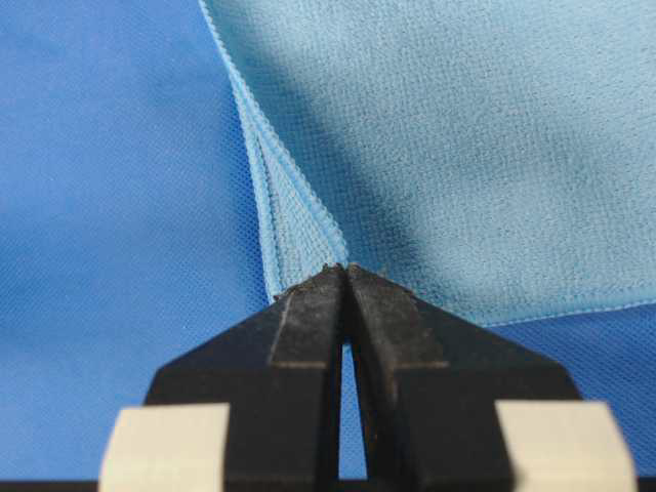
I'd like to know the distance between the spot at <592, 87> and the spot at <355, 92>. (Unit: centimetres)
Straight line: 6.5 cm.

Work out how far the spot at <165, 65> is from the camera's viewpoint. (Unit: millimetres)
About 205 mm from the camera.

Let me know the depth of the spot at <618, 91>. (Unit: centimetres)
It's roughly 17.8 cm from the lens.

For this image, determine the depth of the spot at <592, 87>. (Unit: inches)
Depth: 7.1 in.

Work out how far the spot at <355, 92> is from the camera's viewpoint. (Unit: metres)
Close to 0.192 m.

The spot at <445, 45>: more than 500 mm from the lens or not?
no

